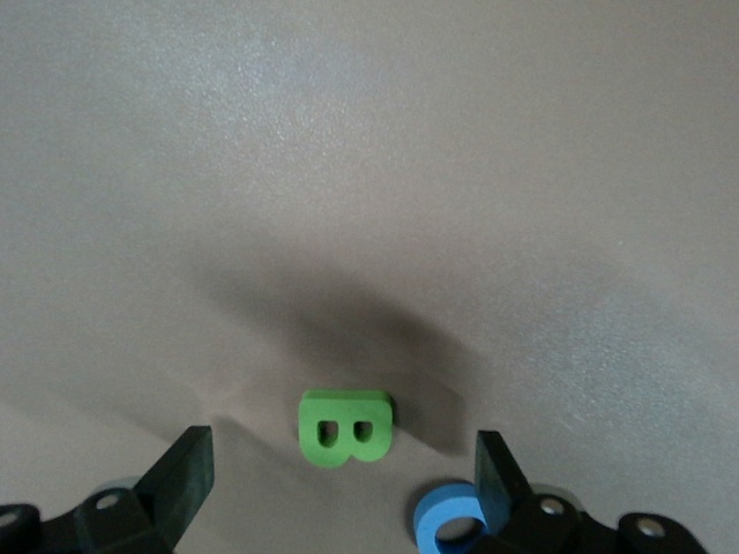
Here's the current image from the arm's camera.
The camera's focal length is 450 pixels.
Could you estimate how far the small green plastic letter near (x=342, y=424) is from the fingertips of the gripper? Around 0.023 meters, I'd say.
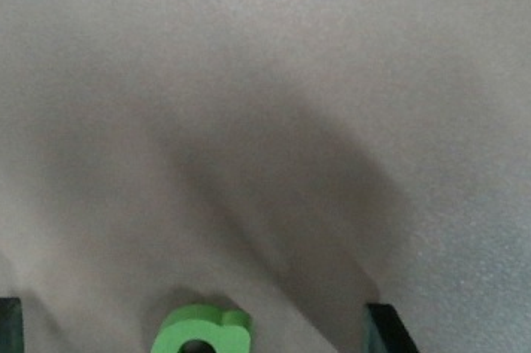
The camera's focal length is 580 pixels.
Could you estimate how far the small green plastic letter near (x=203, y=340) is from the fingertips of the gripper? Around 0.015 meters, I'd say.
